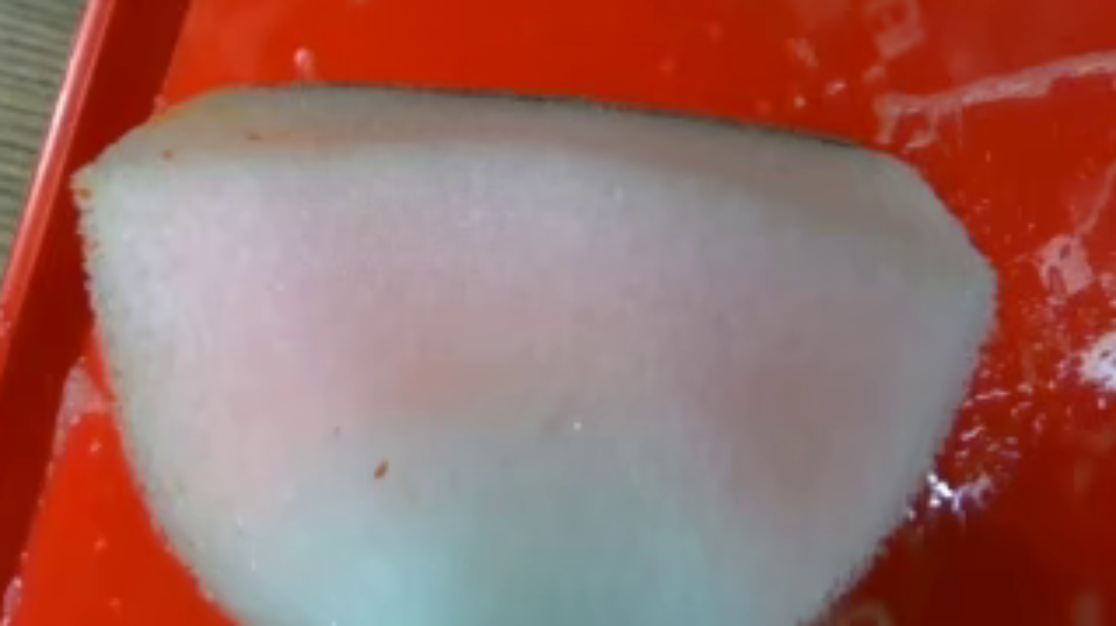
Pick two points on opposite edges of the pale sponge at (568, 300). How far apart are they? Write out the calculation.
Actual size ≈ 5.1 cm
Edges: (226, 604), (760, 130)
Size in pixels = √((760 - 226)² + (604 - 130)²) = 714 px
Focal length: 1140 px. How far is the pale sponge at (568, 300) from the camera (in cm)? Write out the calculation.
Distance from the camera = focal length · actual size / size in pixels = 1140 · 5.1 / 714 = 8.1 cm
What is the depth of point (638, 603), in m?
0.073
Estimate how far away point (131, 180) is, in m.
0.080
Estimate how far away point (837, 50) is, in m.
0.222
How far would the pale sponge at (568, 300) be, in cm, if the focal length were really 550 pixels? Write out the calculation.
Distance from the camera = focal length · actual size / size in pixels = 550 · 5.1 / 714 = 3.9 cm
